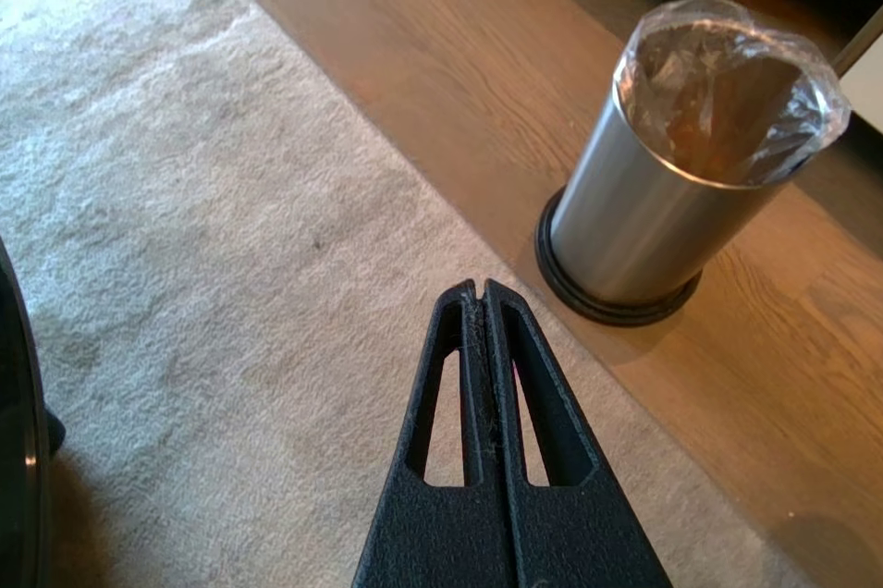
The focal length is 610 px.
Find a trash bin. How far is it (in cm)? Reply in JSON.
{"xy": [725, 110], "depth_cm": 62.6}
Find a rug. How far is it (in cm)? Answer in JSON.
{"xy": [239, 249], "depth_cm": 82.0}
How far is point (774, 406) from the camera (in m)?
0.768
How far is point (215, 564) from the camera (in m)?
0.684
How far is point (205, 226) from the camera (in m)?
0.831
